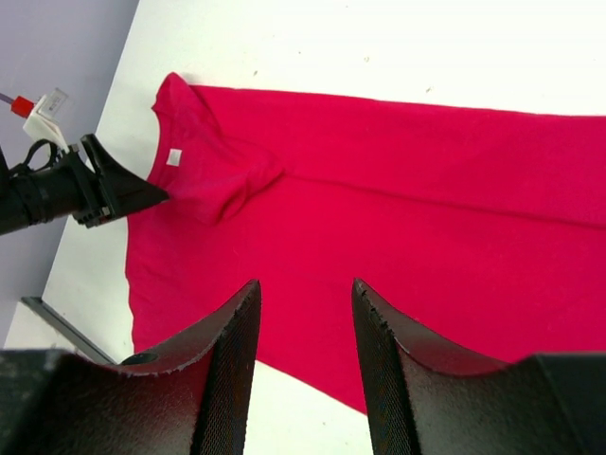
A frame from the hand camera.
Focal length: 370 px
> Estimate depth: pixel <163, 222>. Report lengths in meters. Roughly is fine.
around 0.57 m
> For this photo, is pixel <32, 88> or pixel <492, 166> closer to the camera?
pixel <492, 166>
> Is the gap between the camera and pixel <213, 31> smaller than 0.3 m?
no
> Looking at this photo, is pixel <185, 31> farther from the camera than pixel <310, 131>?
yes
> Report the depth value at pixel <205, 149>. Report lengths in meters. Roughly is fine.
around 0.54 m
